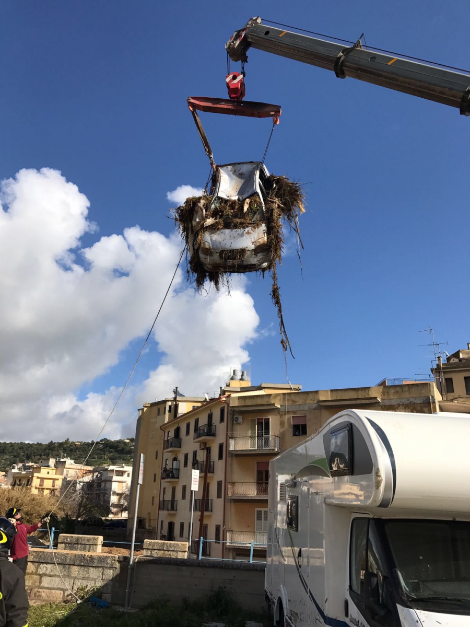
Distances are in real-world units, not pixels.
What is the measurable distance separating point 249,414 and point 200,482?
7.61m

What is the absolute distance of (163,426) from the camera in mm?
47531

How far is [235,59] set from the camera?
11555 mm

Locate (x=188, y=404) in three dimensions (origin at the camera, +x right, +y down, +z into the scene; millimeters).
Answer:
(-4846, 9554, 50125)

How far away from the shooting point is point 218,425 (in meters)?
34.3

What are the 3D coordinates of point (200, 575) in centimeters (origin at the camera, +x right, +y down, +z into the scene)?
(-72, 549, 1005)

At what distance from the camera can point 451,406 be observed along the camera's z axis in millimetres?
26453

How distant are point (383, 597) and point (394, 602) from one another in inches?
5.8

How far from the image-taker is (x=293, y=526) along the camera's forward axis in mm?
6766

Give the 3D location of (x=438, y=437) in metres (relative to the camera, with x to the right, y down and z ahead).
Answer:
(1.76, 1.07, 4.13)

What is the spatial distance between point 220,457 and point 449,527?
101ft

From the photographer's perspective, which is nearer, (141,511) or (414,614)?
(414,614)

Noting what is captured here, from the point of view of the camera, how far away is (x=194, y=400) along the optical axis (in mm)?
50688

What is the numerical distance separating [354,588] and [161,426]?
1776 inches

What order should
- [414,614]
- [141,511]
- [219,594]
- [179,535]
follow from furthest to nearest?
[141,511]
[179,535]
[219,594]
[414,614]

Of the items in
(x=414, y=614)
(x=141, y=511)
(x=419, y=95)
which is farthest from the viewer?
(x=141, y=511)

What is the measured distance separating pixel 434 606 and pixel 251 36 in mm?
11423

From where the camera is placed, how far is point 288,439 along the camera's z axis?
29.7 meters

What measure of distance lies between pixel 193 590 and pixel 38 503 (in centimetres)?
3507

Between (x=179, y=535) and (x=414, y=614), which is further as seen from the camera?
(x=179, y=535)

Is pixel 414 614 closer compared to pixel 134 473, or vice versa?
pixel 414 614

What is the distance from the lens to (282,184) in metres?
8.74

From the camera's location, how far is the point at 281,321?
832 cm
